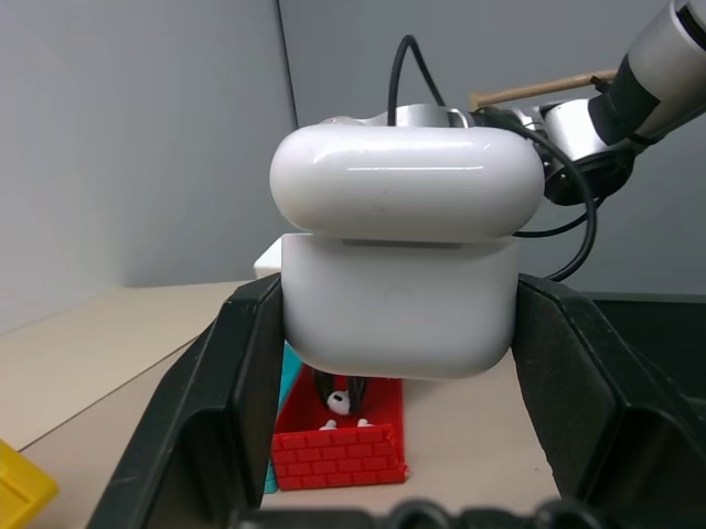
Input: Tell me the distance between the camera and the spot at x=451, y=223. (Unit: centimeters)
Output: 7.8
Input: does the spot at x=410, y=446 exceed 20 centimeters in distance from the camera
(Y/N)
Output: Y.
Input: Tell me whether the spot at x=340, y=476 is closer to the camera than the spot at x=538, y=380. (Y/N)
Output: N.
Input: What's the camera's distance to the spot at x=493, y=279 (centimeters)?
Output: 8.5
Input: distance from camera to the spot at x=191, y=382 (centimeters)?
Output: 6.4
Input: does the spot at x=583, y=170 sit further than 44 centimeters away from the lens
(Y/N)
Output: N.
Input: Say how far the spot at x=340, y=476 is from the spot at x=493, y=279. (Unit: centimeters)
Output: 19.4
